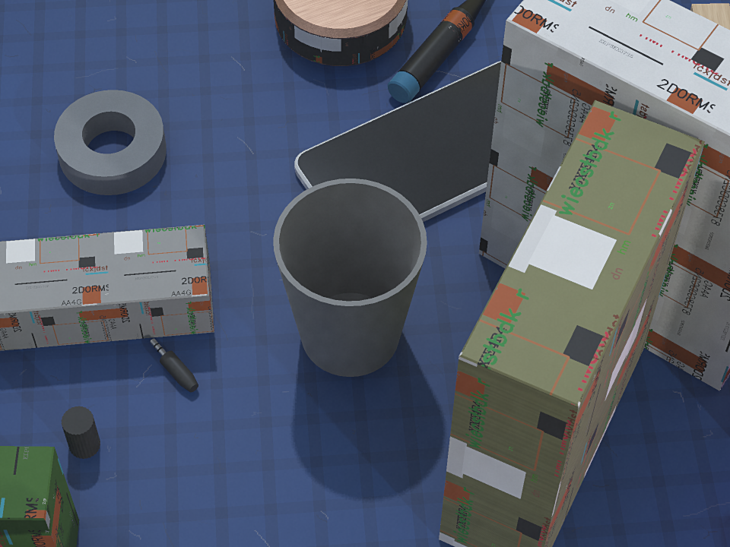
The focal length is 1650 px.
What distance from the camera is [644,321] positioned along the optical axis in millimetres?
857

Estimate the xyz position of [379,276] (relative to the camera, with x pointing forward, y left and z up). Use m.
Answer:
(0.930, -0.008, -0.002)

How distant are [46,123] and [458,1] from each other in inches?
10.88

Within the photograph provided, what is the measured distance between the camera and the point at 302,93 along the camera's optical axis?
103.2 centimetres

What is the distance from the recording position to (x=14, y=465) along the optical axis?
796 mm

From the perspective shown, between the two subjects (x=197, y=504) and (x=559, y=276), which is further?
(x=197, y=504)

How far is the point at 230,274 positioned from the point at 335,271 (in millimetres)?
67

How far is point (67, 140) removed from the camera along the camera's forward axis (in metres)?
0.987

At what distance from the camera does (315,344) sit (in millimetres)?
897

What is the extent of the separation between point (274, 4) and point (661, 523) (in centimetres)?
40.7

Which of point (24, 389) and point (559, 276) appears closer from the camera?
point (559, 276)

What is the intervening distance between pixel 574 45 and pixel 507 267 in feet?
0.410

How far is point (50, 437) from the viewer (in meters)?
0.902

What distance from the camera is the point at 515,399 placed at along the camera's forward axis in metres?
0.714

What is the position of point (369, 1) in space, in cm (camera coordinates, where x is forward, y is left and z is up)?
(102.7, -0.3, 16.9)

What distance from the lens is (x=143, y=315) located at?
915mm

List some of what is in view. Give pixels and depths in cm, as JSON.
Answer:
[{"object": "cap", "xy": [80, 432], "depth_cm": 87.2}, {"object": "plug", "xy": [176, 368], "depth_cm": 91.5}]

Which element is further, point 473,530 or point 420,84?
point 420,84
